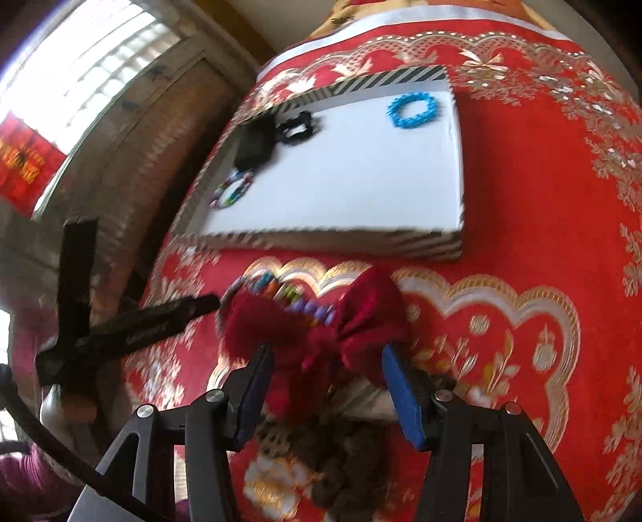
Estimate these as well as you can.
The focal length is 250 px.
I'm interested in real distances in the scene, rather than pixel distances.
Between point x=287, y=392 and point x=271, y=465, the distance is 96 millimetres.
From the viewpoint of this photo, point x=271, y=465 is 152 millimetres away.
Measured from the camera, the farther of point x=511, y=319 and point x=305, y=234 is point x=305, y=234.
